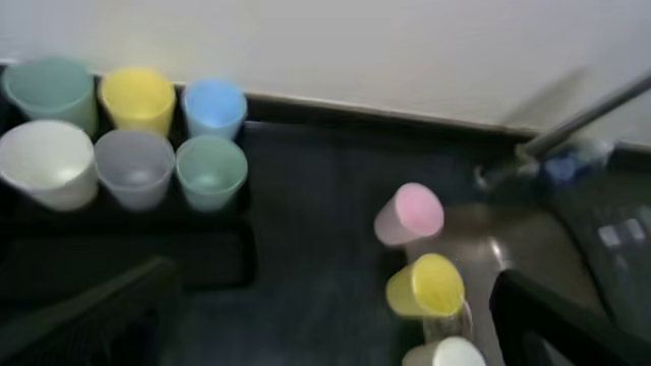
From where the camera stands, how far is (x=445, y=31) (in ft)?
1.493

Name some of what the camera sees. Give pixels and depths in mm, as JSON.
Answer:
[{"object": "partly filled cup rack", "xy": [203, 259], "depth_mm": 409}]

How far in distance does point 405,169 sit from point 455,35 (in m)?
0.244

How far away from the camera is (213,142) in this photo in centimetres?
39.8

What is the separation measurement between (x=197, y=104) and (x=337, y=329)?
0.347m

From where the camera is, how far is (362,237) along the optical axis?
1.676 ft

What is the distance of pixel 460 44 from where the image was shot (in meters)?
0.477

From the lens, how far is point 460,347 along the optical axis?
0.378 metres

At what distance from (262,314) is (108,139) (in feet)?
0.870

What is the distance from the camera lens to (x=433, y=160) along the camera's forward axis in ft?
2.178

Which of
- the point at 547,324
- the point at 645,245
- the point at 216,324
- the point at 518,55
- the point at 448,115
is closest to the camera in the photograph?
the point at 547,324

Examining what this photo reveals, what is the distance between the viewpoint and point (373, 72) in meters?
0.506

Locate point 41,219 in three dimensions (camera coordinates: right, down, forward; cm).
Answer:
(-30.9, 3.9, 36.4)

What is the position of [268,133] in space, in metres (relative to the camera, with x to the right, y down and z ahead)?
(-0.083, -0.083, 0.543)

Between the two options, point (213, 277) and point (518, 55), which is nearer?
point (213, 277)

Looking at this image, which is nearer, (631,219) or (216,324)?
(216,324)

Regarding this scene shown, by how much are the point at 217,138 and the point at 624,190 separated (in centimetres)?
103.5

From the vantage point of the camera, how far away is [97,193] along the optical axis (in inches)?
14.94
